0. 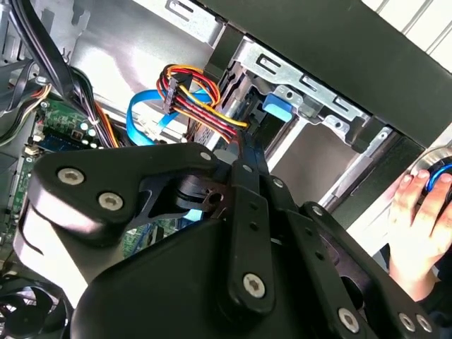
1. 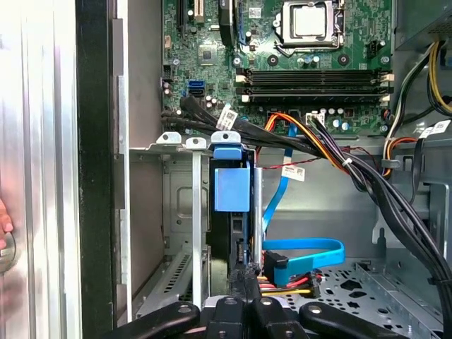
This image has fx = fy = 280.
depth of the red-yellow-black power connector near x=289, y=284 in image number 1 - 17.1 cm
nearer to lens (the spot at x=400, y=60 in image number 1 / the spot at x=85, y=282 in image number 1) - the spot at x=85, y=282 in image number 1
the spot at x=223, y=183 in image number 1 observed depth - 16.7 cm
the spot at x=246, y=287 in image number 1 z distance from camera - 14.0 cm
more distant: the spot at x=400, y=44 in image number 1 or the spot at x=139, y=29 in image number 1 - the spot at x=400, y=44 in image number 1
